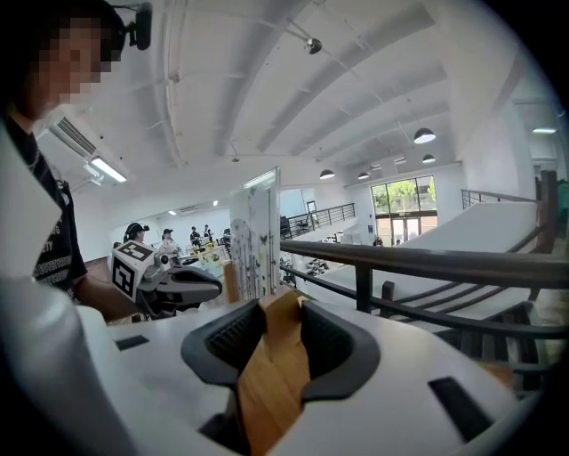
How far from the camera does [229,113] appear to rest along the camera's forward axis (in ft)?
7.39

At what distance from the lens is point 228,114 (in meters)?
2.27

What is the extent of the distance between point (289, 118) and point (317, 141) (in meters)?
1.50

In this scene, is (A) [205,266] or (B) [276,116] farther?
(B) [276,116]

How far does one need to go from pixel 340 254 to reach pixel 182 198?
15.206 ft

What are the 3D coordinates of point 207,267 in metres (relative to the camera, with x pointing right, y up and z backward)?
(-1.004, -0.458, -1.608)

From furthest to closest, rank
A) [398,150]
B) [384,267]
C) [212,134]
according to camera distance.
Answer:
[398,150] → [212,134] → [384,267]

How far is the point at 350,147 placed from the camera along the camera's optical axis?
13.974 feet

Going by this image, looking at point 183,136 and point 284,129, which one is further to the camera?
point 284,129

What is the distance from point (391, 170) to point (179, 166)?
762.9cm

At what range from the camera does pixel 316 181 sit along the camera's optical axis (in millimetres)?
5599

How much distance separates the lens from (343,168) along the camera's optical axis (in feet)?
20.46

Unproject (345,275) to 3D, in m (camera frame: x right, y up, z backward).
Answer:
(1.159, -0.805, -2.339)

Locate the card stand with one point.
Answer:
(284,324)

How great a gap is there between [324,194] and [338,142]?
2.43m

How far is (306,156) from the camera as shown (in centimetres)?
500.1

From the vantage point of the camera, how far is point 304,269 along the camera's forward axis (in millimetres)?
5894

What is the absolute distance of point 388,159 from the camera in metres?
4.25
